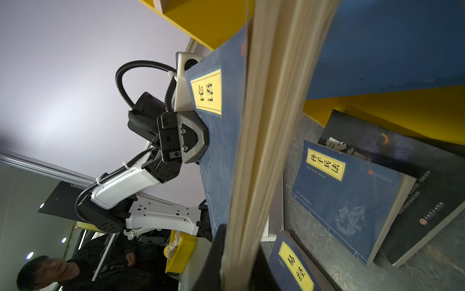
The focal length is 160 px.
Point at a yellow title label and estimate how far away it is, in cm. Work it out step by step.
Position in the image: (333, 167)
Opposite edges: (307, 157), (343, 172)
Apparent span = √((343 − 307)² + (172 − 157)²) = 39 px
True span ≈ 8.1 cm
Depth = focal length × true span / apparent span = 160 × 8.1 / 39 = 33.2 cm
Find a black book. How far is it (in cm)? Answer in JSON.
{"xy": [417, 161], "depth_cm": 22.2}
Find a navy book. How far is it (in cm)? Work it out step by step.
Position in the image: (351, 192)
Opposite edges: (293, 185), (392, 222)
Apparent span = √((392 − 293)² + (222 − 185)²) = 106 px
True span ≈ 18.6 cm
Depth = focal length × true span / apparent span = 160 × 18.6 / 106 = 28.1 cm
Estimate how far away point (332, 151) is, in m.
0.308
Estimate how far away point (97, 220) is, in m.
0.393
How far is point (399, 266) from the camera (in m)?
0.207
